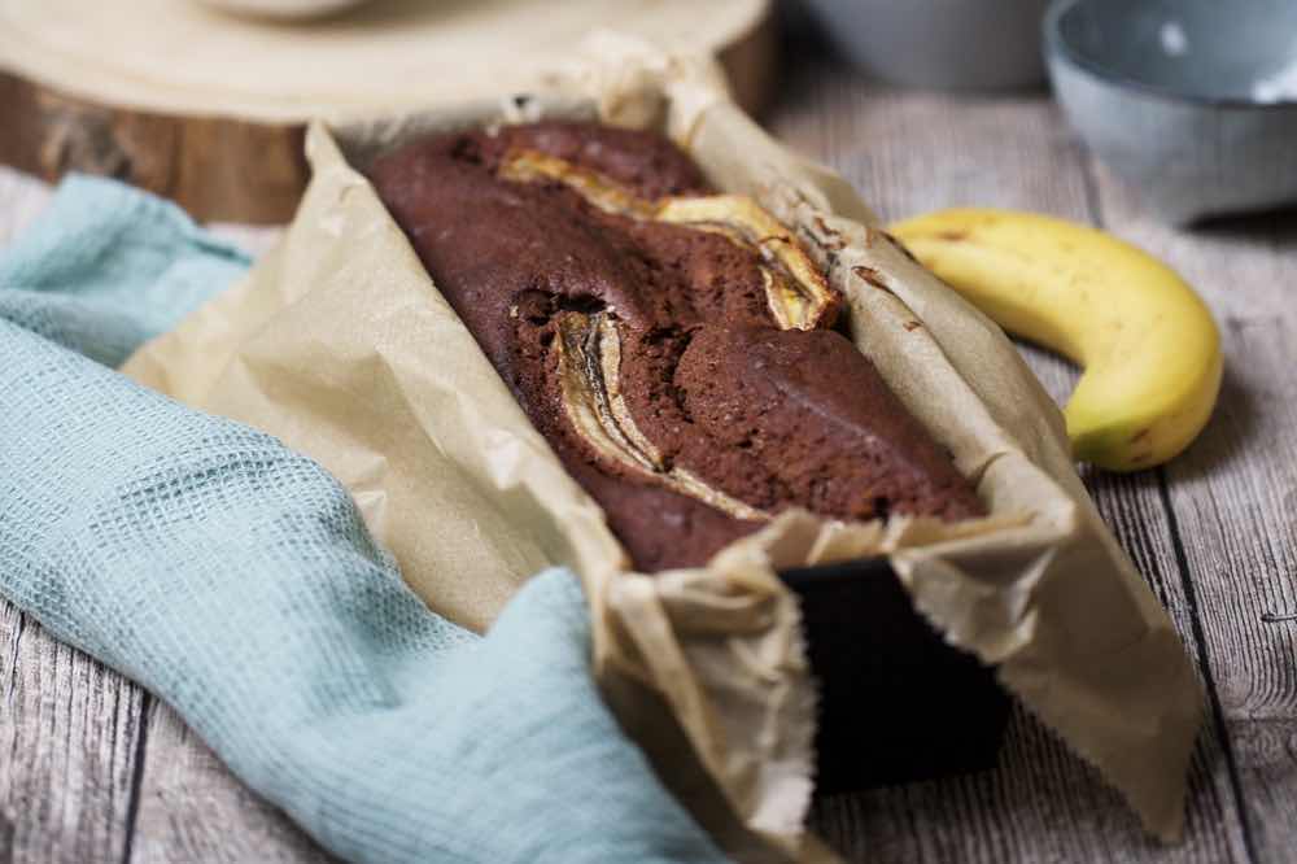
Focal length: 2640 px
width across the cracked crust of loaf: 81 millimeters.
